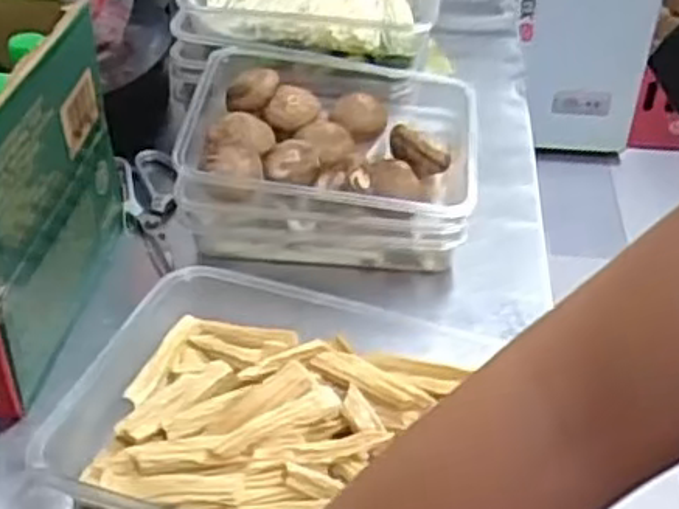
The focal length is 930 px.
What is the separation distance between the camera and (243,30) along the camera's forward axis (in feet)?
3.082

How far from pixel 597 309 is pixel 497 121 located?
2.572 ft

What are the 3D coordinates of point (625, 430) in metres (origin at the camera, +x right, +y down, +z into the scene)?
(0.093, 0.058, 0.304)

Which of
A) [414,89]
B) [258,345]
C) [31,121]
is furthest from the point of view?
[414,89]

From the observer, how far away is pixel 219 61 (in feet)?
2.985

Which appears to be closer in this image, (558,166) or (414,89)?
(414,89)

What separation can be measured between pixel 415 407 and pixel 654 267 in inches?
16.03

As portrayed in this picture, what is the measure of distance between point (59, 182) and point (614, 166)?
1.853m

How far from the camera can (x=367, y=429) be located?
66.2cm

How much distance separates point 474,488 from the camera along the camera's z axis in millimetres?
318

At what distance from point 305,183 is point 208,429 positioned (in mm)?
243

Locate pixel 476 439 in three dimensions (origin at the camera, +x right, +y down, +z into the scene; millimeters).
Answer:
(46, 63, 315)

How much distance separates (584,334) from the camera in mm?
306

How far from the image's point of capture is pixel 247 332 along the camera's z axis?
2.468ft

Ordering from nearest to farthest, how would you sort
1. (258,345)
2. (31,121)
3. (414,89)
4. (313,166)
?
1. (31,121)
2. (258,345)
3. (313,166)
4. (414,89)

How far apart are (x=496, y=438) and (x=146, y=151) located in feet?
2.365

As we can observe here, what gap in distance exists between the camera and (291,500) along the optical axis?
0.615 m

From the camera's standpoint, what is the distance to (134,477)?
0.628 m

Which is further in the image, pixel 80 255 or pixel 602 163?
pixel 602 163

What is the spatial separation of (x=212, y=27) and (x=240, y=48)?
4.6 centimetres

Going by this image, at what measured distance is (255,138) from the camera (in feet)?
2.831

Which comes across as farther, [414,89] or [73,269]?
[414,89]

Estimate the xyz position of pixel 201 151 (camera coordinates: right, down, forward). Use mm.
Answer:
(-124, -93, 832)
